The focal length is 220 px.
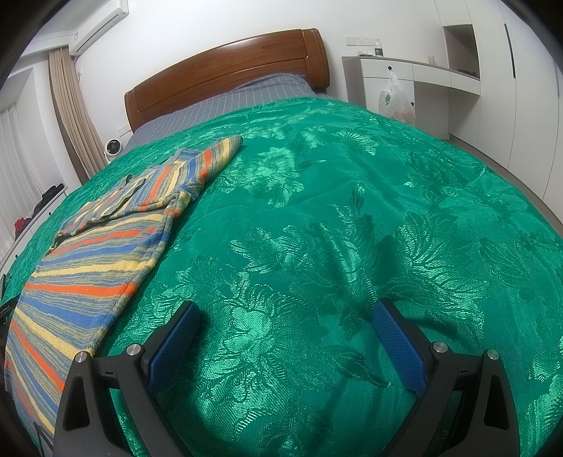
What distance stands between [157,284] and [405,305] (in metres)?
0.149

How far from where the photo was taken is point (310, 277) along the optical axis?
11.3 centimetres

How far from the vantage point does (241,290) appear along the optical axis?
115mm

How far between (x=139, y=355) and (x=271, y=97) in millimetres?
1368

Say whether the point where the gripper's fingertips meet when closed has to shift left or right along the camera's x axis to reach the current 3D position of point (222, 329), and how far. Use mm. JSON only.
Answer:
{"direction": "left", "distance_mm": 32}

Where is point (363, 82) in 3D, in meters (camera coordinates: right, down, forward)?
(0.539, -1.079, 1.108)

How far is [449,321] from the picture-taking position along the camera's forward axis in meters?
0.073

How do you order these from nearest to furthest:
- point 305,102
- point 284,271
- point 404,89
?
1. point 284,271
2. point 305,102
3. point 404,89

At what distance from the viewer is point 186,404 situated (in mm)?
68

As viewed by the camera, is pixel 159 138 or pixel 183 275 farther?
pixel 159 138

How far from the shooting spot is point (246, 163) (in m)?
0.251

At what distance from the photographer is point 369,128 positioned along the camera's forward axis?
0.868 feet

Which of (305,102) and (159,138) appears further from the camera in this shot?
(159,138)

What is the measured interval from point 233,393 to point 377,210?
136 millimetres

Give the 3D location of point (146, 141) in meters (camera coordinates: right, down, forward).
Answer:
(-0.937, -0.682, 1.142)

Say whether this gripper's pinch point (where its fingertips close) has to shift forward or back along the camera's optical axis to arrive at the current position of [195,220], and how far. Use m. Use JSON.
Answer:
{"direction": "forward", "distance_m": 0.049}

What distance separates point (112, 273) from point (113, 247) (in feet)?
0.174

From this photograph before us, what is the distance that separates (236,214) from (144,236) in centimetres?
9.1

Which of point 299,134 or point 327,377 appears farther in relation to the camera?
point 299,134

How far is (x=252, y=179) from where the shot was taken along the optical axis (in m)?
0.215

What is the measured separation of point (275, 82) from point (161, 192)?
4.684ft

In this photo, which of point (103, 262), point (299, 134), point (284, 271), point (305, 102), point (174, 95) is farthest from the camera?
point (174, 95)

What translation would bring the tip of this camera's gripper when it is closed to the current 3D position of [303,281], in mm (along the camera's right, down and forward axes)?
(9, -16, -17)

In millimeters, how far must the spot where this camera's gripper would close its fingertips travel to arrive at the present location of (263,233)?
48

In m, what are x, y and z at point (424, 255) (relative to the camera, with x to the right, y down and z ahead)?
(0.078, 0.008, 0.102)

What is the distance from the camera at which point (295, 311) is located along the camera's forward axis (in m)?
0.100

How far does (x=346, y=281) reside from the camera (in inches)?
4.17
